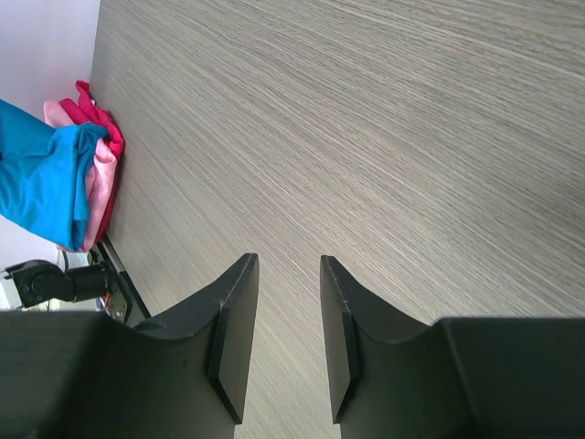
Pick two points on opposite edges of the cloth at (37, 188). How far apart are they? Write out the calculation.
Actual size ≈ 17.8 cm
Endpoints: (29, 230), (51, 127)
Size in the image = √((51 − 29)² + (230 − 127)²) = 105 px
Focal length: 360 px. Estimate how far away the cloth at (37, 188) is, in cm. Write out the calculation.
Distance = focal length × actual size / size in the image = 360 × 17.8 / 105 = 61.0 cm
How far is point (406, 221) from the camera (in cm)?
25.7
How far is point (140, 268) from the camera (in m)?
0.581
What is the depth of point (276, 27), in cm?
33.0
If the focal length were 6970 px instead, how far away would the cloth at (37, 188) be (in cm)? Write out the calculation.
Distance = focal length × actual size / size in the image = 6970 × 17.8 / 105 = 1181.6 cm
